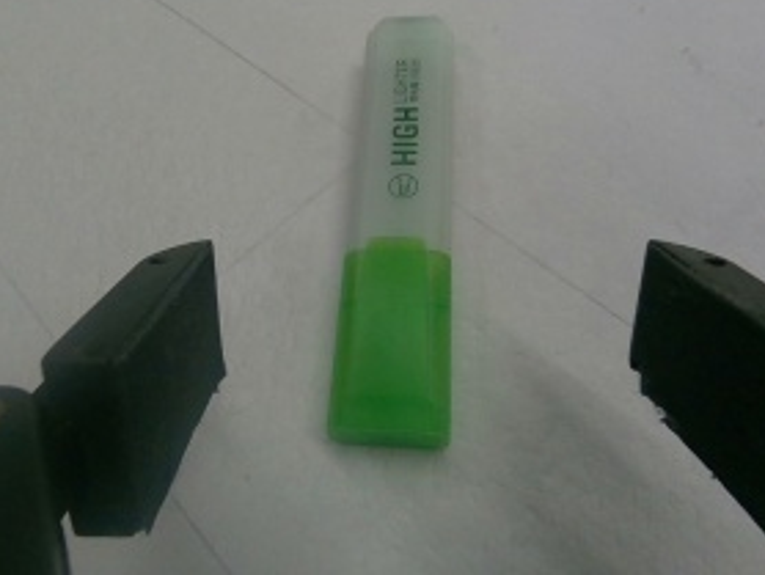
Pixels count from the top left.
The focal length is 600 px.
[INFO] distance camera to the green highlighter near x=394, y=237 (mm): 132
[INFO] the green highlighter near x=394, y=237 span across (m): 0.022
